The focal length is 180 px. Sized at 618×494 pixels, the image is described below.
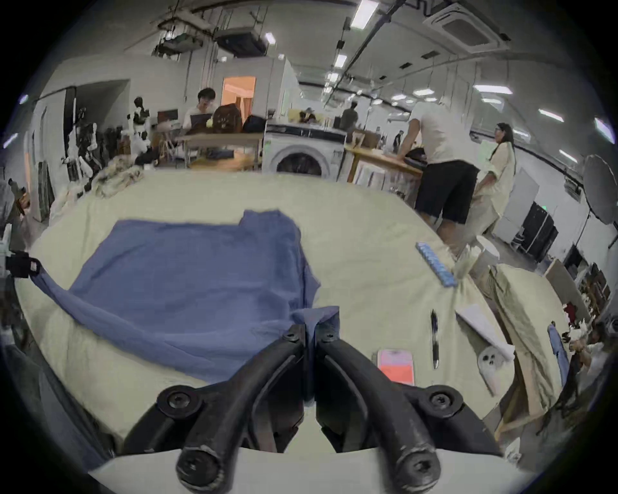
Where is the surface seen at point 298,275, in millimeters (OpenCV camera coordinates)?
(-21, 55, 353)

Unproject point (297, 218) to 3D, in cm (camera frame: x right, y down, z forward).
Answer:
(-3.5, -8.8, 56.5)

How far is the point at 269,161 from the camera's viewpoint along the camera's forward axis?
1.26 meters

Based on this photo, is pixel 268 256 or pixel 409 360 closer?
pixel 409 360

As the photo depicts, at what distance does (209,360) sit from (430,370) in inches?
14.98

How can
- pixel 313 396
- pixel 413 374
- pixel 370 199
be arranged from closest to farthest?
1. pixel 313 396
2. pixel 413 374
3. pixel 370 199

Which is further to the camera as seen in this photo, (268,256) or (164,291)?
(268,256)

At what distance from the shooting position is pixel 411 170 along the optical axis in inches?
47.38

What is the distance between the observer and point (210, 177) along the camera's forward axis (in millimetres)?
795

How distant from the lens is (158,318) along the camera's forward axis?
0.756 feet

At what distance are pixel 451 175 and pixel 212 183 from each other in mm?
1422

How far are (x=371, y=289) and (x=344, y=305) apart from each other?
83 mm

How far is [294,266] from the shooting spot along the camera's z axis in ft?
1.19

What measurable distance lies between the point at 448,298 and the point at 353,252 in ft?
1.00

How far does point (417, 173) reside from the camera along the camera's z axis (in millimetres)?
1211

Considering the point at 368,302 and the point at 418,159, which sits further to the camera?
the point at 418,159

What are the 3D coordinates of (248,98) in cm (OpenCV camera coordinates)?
(-192.2, -474.9, 439.0)

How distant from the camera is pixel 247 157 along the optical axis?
1.74 metres

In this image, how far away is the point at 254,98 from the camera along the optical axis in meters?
4.35

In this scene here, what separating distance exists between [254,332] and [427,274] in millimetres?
482

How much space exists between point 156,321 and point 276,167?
1298 millimetres

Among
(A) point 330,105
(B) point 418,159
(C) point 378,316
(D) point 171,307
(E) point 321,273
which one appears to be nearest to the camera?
(D) point 171,307

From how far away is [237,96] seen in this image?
14.129 ft
